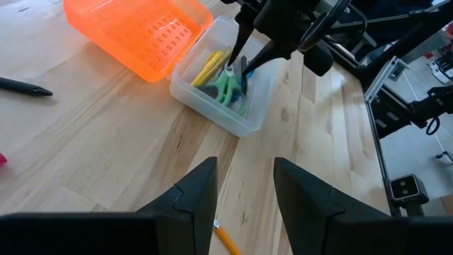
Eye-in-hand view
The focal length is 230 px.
estimated depth of the pencil at <219, 230> - 23.1 cm
the black pen at <15, 86> forward separation from the jaw tips along the gripper's pointing direction - 10.9 cm
Cam-frame TCP up/down to face the black pen at <15, 86> - up
jaw alignment to the pencil at <219, 230> - left: 1.9 cm / down: 11.9 cm
